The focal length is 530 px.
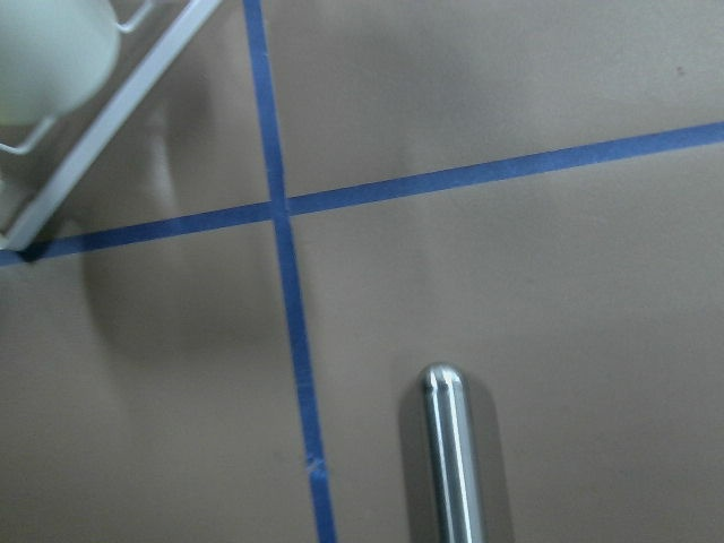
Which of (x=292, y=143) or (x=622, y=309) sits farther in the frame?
(x=292, y=143)

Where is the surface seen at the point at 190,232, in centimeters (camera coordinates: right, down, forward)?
(-9.2, -2.3, 28.2)

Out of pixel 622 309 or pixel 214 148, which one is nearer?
pixel 622 309

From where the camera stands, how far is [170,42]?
0.282 meters

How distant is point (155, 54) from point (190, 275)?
0.120 metres

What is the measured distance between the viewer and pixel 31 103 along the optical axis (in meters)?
0.195

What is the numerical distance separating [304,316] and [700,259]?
192mm

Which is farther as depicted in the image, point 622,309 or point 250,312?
point 250,312

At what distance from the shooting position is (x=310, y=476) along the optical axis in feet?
0.875

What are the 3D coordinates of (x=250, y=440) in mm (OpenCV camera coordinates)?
(-58, 86, 272)

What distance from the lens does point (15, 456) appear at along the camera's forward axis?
0.949ft

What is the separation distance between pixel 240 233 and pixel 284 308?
1.82 inches

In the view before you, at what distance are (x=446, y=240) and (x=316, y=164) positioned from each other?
7.8 centimetres

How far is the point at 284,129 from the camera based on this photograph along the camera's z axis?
0.910 feet

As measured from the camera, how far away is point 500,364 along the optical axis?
25.6cm

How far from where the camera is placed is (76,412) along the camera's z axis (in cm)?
28.6

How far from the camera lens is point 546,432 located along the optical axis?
0.828 ft

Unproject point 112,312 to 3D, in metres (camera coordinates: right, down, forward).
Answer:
(-0.136, 0.021, 0.286)

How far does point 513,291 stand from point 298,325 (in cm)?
10.9

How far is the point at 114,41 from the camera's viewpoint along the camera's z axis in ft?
0.711

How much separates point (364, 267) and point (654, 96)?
0.162 metres
